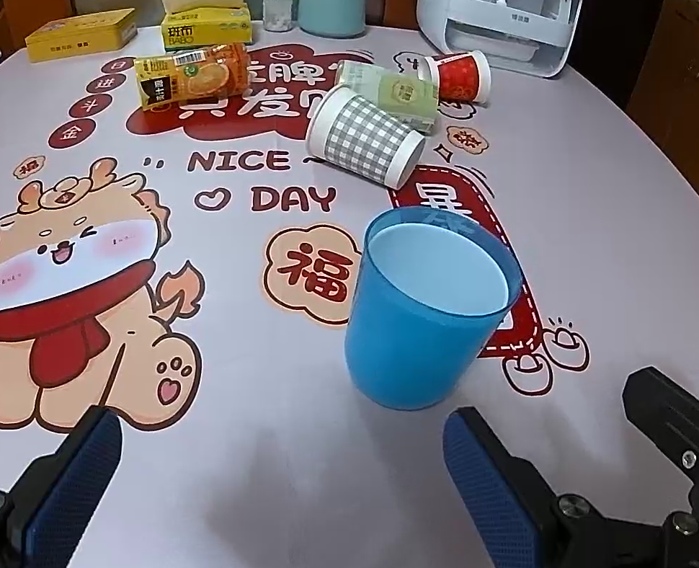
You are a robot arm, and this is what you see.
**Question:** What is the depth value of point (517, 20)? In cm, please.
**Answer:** 57.7 cm.

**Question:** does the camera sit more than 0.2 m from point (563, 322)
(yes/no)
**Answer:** yes

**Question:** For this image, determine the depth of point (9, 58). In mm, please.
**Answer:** 573 mm, roughly.

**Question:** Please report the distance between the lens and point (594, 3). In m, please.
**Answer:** Point (594, 3) sits about 2.284 m away.

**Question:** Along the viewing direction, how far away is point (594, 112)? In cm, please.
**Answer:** Maybe 63.1 cm.

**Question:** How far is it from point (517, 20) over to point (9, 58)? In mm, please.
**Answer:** approx 902 mm

